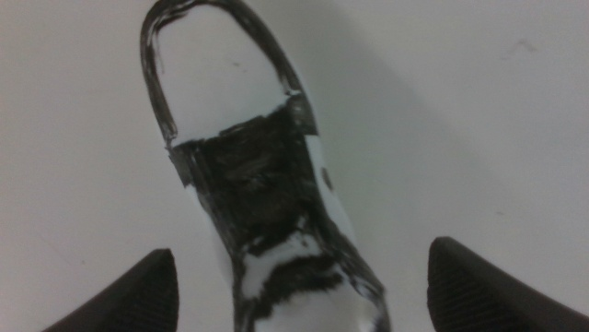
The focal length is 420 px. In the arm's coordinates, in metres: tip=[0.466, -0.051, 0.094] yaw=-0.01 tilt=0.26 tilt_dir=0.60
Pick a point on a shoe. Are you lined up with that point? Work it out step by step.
Shoe: at (303, 256)
Where the gripper would land: (308, 274)
Error right in the picture ~ -0.001 m
Error up in the picture ~ 0.006 m
Picture right, in the arm's axes = (cos(yaw), sin(yaw)) = (cos(-0.01), sin(-0.01)) = (1.000, -0.010)
Picture up, in the arm's axes = (-sin(yaw), cos(yaw)) = (0.010, 1.000)
Move = error right * picture right + error up * picture up = -0.001 * (1.000, -0.010) + 0.006 * (0.010, 1.000) = (-0.001, 0.006) m
Target = tip + move = (0.466, -0.051) + (-0.001, 0.006) = (0.465, -0.045) m
Length of the move = sqrt((-0.001)**2 + 0.006**2) = 0.006 m
Lined up (within 0.02 m)? 0.006 < 0.02, so yes
